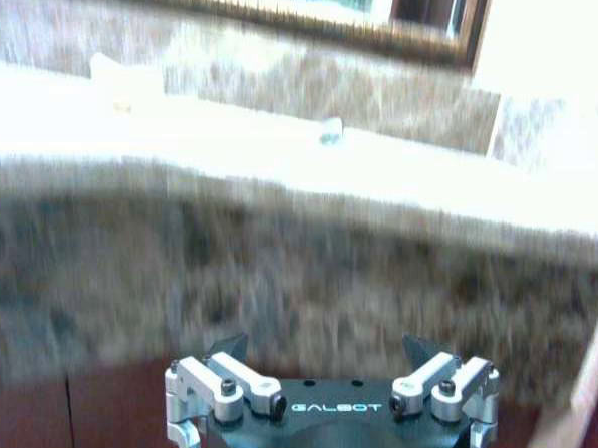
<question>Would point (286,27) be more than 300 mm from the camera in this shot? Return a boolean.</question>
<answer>true</answer>
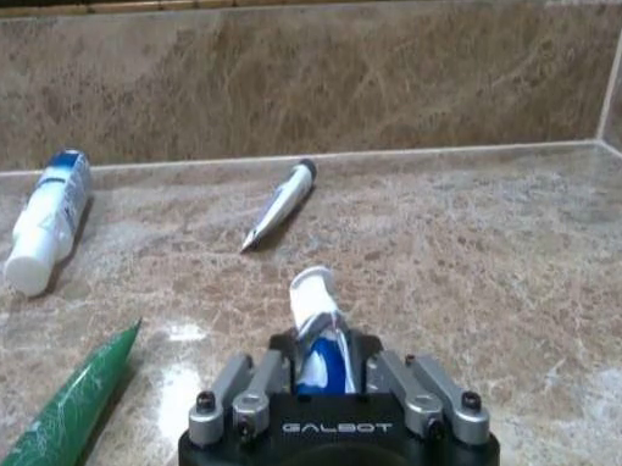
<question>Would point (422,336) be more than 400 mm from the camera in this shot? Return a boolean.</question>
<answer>false</answer>
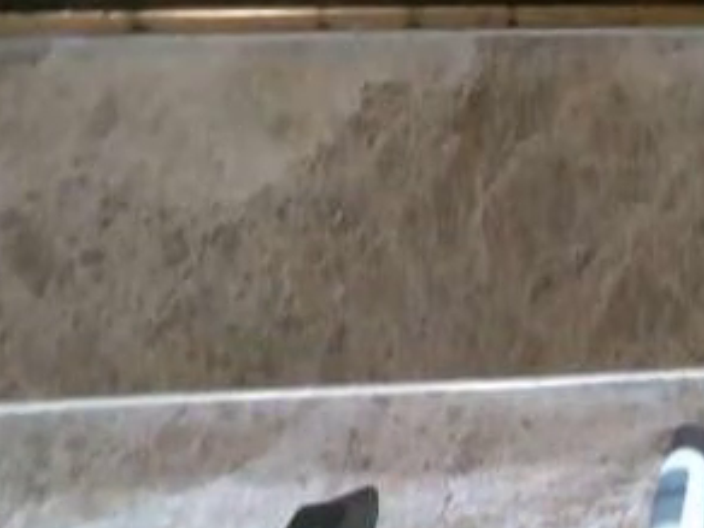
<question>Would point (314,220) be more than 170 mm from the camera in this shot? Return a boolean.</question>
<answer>true</answer>
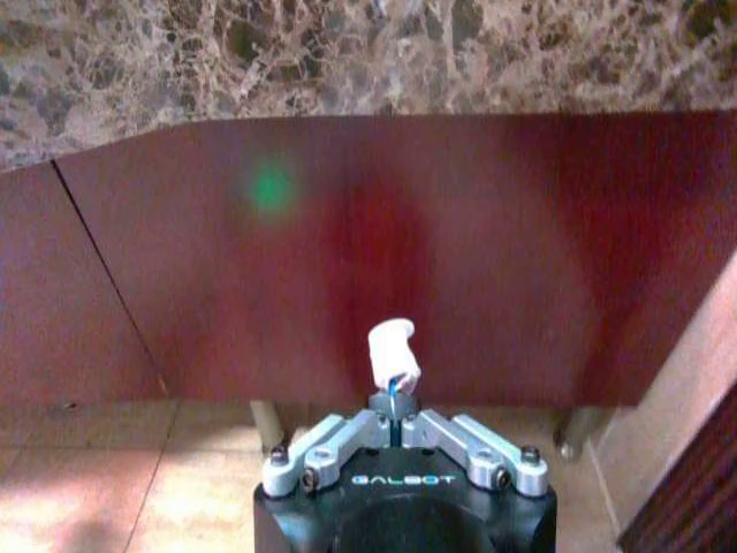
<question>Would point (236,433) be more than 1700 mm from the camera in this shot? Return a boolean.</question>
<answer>false</answer>
